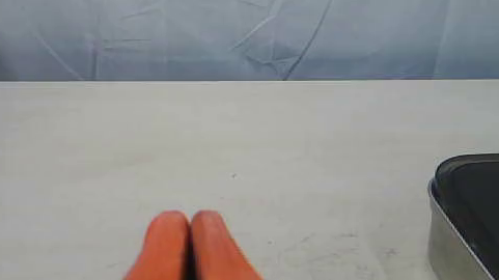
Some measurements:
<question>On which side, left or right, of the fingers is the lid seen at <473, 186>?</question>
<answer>right</answer>
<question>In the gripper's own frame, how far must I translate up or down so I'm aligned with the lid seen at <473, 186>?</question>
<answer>0.097 m down</answer>
